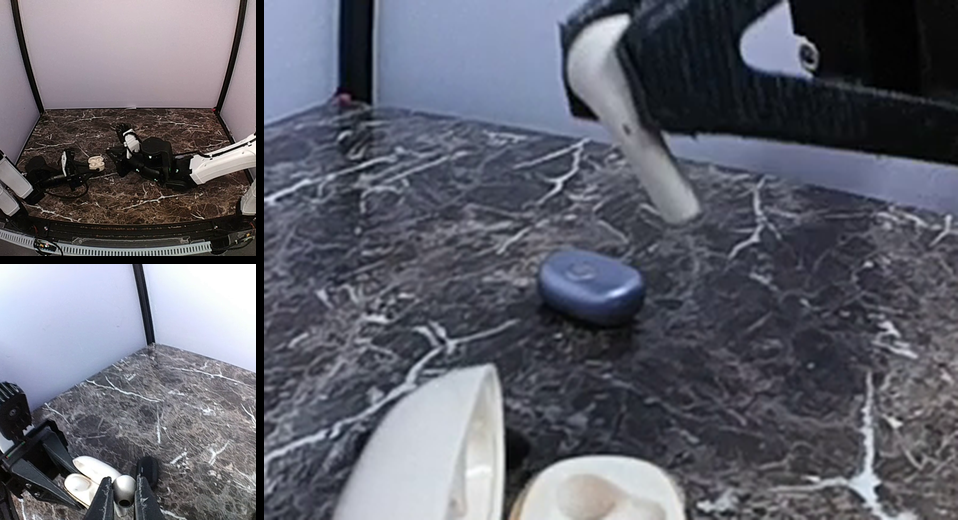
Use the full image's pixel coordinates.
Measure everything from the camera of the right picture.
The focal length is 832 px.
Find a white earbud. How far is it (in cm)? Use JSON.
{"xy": [630, 136], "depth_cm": 11.3}
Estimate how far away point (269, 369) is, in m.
0.391
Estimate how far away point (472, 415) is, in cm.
9.2
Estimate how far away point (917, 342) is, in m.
0.466
